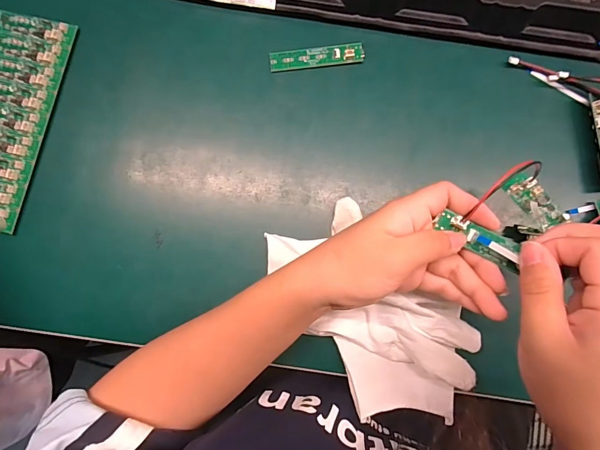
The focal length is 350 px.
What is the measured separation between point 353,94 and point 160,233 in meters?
0.210

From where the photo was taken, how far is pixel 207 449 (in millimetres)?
212

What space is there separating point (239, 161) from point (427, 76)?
183 mm

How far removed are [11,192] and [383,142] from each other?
0.329 metres

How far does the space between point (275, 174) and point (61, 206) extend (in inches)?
7.54

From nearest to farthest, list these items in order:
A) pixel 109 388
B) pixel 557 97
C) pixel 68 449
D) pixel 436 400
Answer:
pixel 68 449 → pixel 109 388 → pixel 436 400 → pixel 557 97

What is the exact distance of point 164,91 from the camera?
322mm

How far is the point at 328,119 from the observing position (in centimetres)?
31.5

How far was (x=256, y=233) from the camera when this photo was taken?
30.6 centimetres

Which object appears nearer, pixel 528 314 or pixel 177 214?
pixel 528 314

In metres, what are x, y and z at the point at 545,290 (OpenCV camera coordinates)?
(0.129, 0.034, 0.185)

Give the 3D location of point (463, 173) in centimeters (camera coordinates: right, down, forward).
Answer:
(14.1, -4.4, 30.5)

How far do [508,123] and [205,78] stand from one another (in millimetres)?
272

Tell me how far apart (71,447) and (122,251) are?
5.83 inches

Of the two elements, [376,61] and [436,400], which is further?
[376,61]

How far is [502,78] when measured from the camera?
308mm

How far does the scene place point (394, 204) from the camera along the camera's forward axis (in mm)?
221

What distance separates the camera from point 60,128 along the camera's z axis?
0.316m

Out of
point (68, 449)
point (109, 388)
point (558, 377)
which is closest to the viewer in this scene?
point (558, 377)

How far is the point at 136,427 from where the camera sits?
222mm

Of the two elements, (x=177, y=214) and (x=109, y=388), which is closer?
(x=109, y=388)

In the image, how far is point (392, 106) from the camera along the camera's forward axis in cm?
31.5

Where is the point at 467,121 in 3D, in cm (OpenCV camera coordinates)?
(14.6, -9.0, 30.8)
